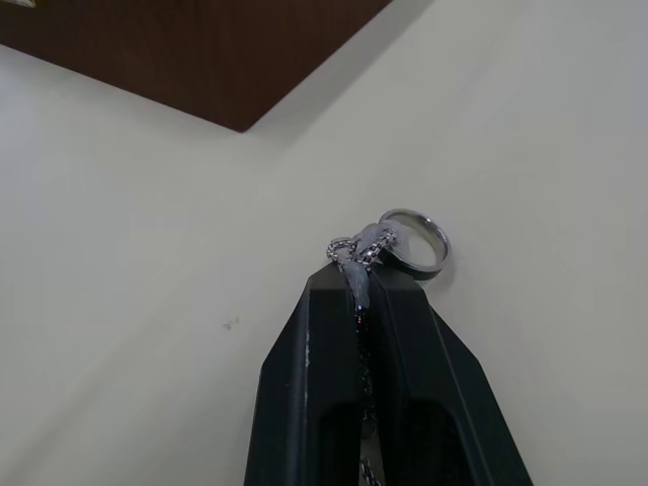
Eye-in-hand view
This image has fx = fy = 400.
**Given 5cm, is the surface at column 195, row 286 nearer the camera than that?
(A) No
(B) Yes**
(A)

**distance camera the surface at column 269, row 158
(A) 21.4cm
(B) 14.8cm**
(B)

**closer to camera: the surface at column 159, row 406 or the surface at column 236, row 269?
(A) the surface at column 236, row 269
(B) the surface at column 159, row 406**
(B)

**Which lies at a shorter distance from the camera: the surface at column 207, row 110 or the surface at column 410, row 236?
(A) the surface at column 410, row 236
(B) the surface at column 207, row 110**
(A)

